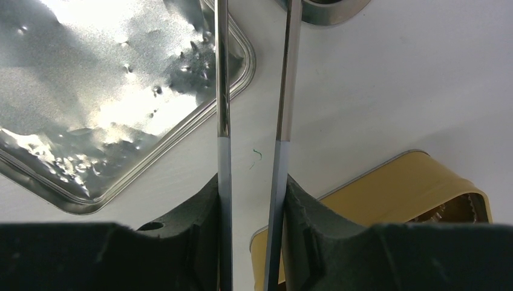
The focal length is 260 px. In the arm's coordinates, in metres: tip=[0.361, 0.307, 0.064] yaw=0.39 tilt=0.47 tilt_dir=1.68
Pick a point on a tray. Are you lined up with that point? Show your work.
Tray: at (107, 62)
Going straight down, the gripper lands at: (243, 138)
Error right in the image ~ -0.083 m
Error up in the image ~ 0.058 m
Image right, in the arm's axes = (cos(yaw), sin(yaw)) = (cos(0.39), sin(0.39)) = (0.925, 0.380)
Image up, in the arm's axes = (-sin(yaw), cos(yaw)) = (-0.380, 0.925)
Move = error right * image right + error up * image up = -0.083 * (0.925, 0.380) + 0.058 * (-0.380, 0.925) = (-0.099, 0.022) m
New position = tip + move = (0.361, 0.307) + (-0.099, 0.022) = (0.262, 0.329) m
Distance to move = sqrt((-0.099)**2 + 0.022**2) = 0.101 m
Lined up (within 0.02 m)? 0.101 >= 0.02, so no
